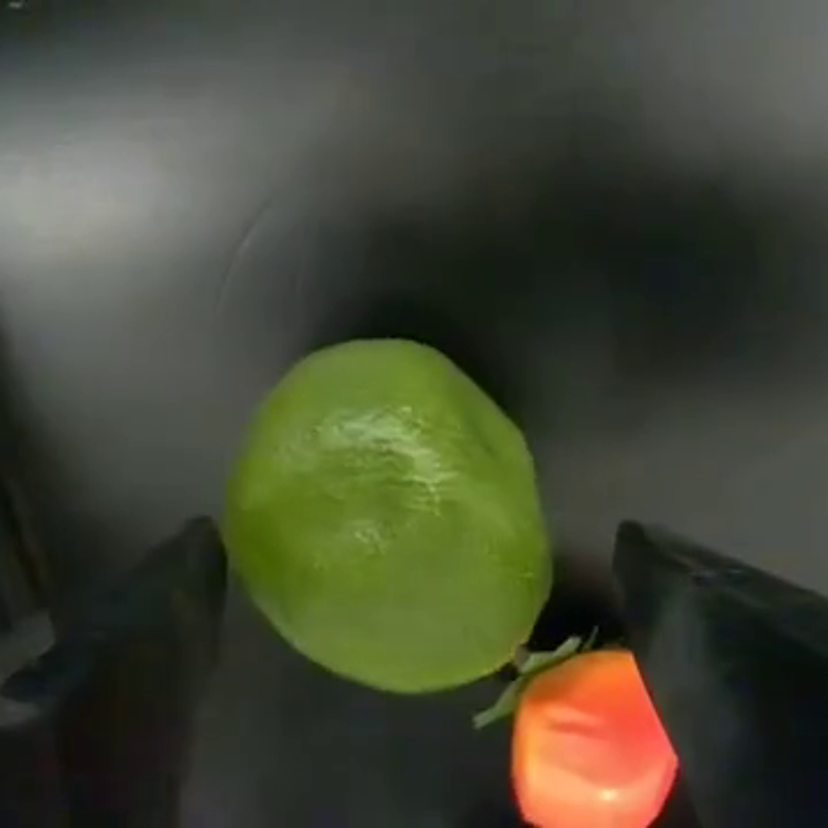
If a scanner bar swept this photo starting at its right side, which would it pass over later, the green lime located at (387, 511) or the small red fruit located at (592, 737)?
the green lime

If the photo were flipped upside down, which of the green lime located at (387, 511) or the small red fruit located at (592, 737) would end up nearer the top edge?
the small red fruit

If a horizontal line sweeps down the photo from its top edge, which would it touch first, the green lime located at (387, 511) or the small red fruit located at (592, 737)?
the green lime

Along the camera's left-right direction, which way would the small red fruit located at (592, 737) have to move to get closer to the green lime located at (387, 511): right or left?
left

